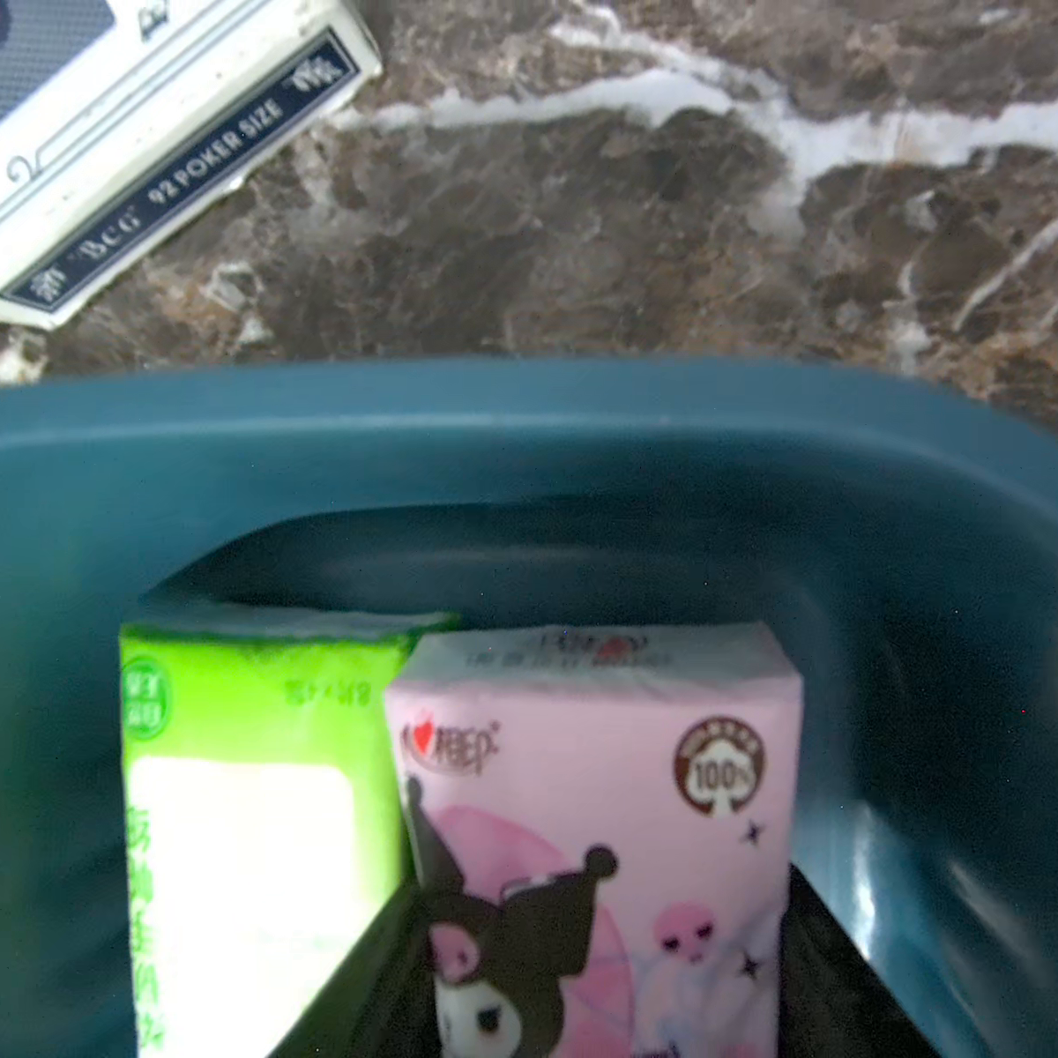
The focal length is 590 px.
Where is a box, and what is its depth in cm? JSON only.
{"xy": [48, 130], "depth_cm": 10.6}
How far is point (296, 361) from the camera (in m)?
0.125
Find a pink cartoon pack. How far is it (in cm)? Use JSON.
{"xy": [595, 751], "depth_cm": 7.2}
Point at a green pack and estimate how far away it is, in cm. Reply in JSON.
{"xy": [265, 824], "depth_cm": 9.1}
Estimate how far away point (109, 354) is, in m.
0.128
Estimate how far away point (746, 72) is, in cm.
11.2
